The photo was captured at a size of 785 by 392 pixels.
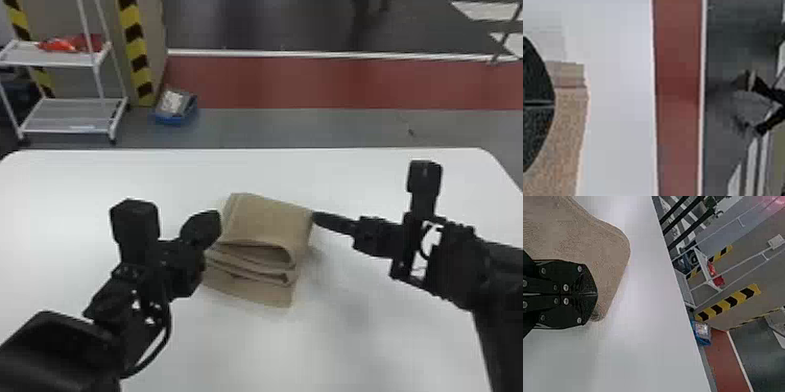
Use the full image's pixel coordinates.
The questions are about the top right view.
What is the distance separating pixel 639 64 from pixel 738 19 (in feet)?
12.18

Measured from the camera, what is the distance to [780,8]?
597.6 centimetres

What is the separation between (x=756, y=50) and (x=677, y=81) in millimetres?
2475

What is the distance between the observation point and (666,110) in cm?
274.1

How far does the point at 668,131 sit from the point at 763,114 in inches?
140.81

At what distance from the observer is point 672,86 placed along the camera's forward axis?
2768 mm

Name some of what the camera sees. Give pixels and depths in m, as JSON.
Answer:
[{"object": "white table", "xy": [613, 162], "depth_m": 0.478}, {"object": "red floor strip", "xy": [681, 70], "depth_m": 2.860}]

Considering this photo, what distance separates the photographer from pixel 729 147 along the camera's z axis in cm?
437.6

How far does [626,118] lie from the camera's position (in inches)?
19.18

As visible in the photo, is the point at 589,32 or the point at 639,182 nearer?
the point at 589,32

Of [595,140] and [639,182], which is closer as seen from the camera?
[595,140]

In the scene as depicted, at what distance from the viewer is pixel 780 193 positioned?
29.280ft

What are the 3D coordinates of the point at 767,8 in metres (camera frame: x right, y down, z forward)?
(1.513, -1.192, 5.179)

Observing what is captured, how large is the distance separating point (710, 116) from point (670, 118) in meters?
0.94

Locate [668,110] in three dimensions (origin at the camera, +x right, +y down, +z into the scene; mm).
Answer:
(108, 90, 2762)

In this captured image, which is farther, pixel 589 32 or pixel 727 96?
pixel 727 96

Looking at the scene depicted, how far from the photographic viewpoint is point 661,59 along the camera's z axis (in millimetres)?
2541

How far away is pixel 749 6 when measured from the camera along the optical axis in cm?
433.7
